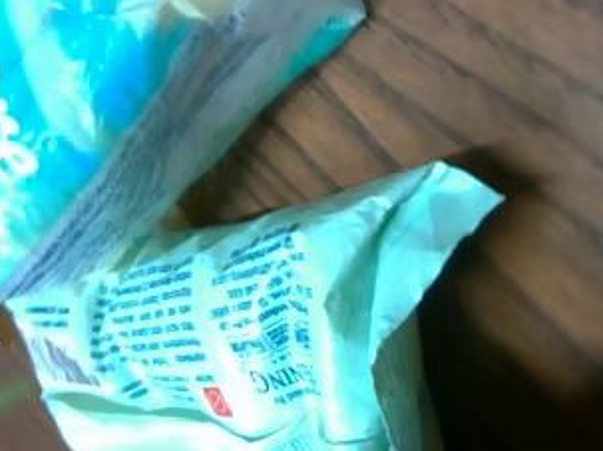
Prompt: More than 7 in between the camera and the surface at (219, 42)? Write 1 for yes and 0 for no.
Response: 0

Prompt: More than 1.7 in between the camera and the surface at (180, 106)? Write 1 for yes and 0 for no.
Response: 1

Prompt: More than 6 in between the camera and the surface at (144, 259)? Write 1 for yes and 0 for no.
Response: 0

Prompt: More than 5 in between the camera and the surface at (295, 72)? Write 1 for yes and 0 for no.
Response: 0

